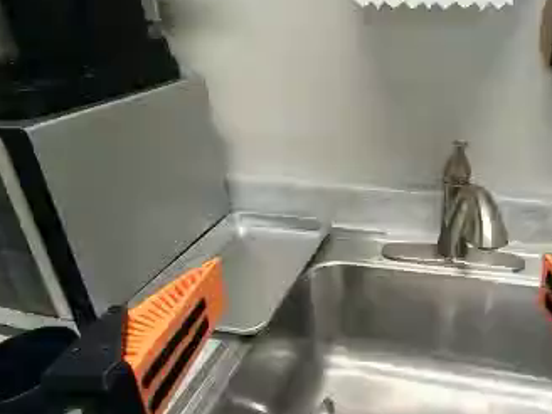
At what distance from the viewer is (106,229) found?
64.3 centimetres

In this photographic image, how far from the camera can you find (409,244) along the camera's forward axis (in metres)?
0.753

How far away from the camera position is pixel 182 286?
168 mm

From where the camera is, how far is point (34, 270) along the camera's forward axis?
60.3cm

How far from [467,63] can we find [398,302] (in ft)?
1.486

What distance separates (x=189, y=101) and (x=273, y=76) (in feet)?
0.546

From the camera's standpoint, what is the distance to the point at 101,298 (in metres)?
0.657

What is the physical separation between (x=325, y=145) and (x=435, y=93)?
24.8 cm

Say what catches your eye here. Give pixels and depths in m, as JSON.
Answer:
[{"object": "faucet", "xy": [473, 219], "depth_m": 0.462}, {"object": "microwave", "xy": [137, 169], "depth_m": 0.677}, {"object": "tray", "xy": [268, 268], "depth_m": 0.766}, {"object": "sink", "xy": [268, 404], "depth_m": 0.666}, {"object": "black cup", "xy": [14, 371], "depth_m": 0.443}]

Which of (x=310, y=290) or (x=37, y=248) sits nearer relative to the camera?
(x=37, y=248)

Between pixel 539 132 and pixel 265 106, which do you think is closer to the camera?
pixel 539 132

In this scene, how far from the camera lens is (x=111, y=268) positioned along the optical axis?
0.664 meters

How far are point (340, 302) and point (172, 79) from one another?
503 mm

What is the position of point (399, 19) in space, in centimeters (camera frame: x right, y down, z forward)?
(21.0, -32.7, 65.5)

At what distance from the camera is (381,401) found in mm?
718

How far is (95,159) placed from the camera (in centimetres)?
60.7

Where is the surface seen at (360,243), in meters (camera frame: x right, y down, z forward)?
(0.168, 0.074, 0.796)

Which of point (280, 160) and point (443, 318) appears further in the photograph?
point (280, 160)
